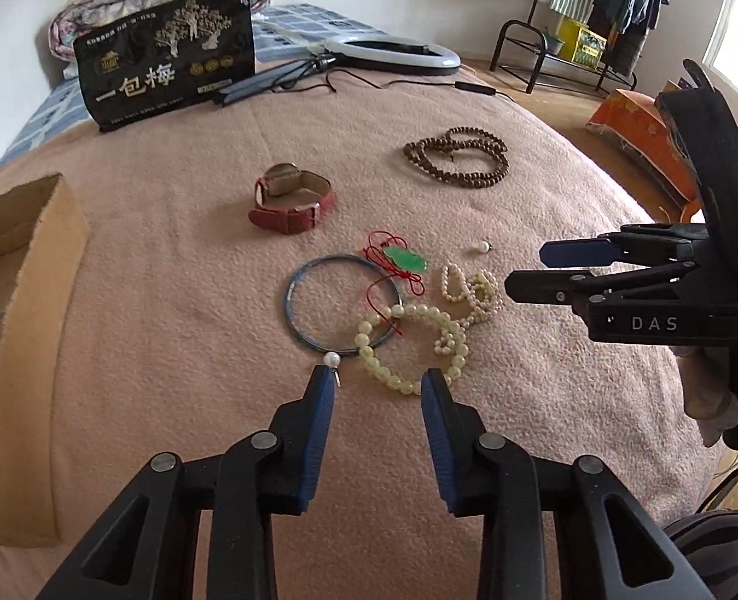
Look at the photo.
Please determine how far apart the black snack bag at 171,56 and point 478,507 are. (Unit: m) The estimated distance from point 478,507 to the black snack bag at 171,56 is 0.486 m.
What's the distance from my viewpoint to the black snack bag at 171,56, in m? Relative to the camera, the black snack bag at 171,56 sits at a depth of 0.277 m.
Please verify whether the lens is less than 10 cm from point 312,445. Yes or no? Yes
